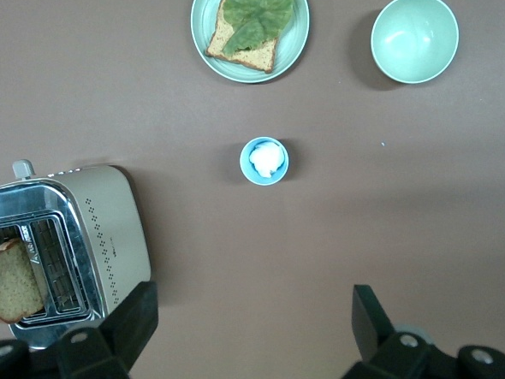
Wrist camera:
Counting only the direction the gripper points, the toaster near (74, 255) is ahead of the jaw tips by 0.290 m.
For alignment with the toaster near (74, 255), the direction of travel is left.
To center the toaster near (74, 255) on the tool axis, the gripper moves 0.273 m to the left and 0.073 m down.
